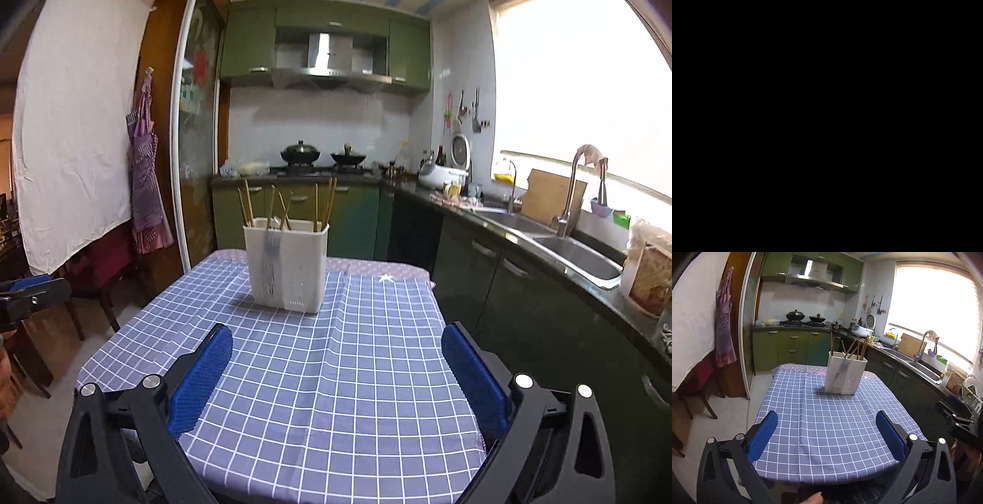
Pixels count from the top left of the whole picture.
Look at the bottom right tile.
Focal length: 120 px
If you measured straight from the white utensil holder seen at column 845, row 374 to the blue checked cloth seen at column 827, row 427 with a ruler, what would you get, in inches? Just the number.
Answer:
8.0
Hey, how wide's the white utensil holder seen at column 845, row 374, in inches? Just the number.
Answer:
5.5
